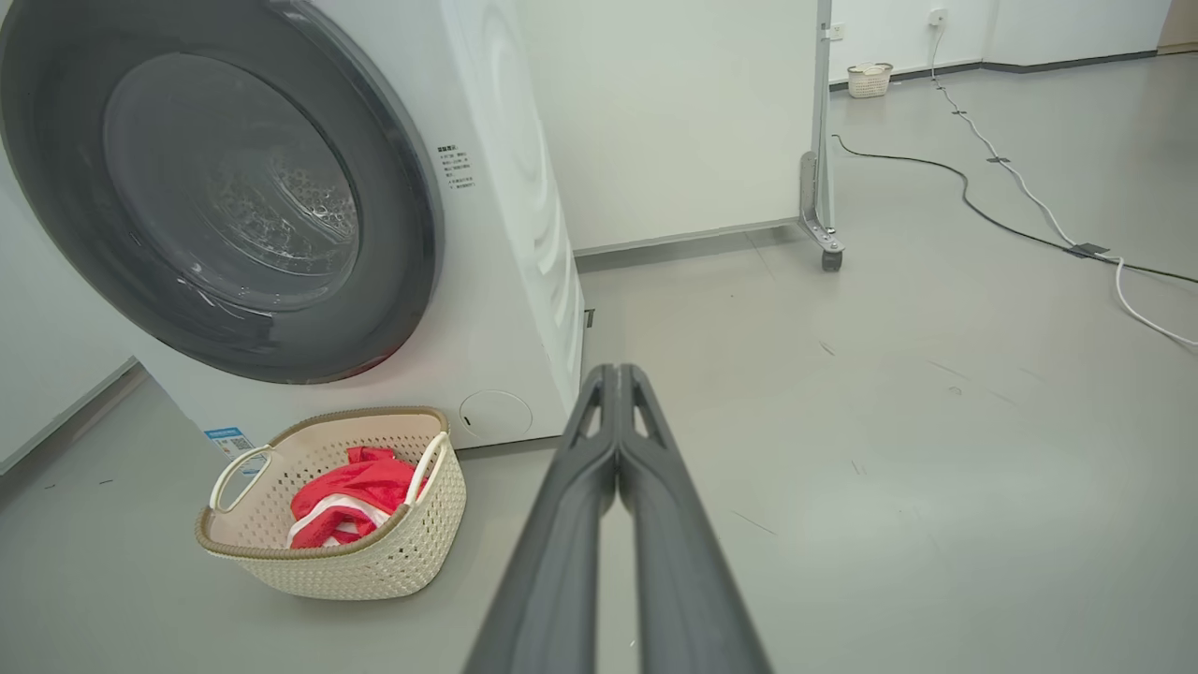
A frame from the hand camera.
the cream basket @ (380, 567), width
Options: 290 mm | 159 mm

290 mm

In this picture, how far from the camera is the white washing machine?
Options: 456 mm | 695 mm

456 mm

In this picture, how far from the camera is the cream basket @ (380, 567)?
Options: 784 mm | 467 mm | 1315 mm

467 mm

